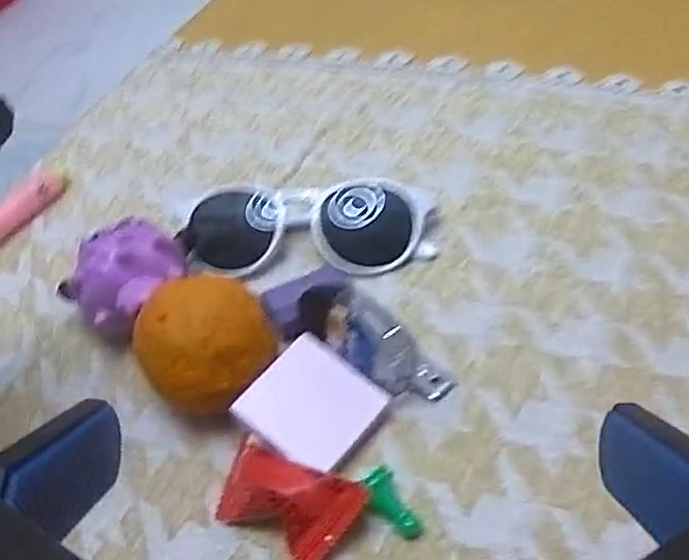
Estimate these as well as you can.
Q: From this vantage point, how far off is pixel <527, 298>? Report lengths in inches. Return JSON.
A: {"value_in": 12.6}
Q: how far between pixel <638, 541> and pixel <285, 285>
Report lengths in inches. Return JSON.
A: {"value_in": 7.0}
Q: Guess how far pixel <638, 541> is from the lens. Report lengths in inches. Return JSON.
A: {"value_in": 9.3}
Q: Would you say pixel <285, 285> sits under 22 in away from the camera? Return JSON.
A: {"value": true}
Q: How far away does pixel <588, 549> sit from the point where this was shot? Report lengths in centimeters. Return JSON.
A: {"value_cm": 23.8}
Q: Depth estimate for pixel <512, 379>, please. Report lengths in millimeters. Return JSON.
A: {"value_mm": 293}
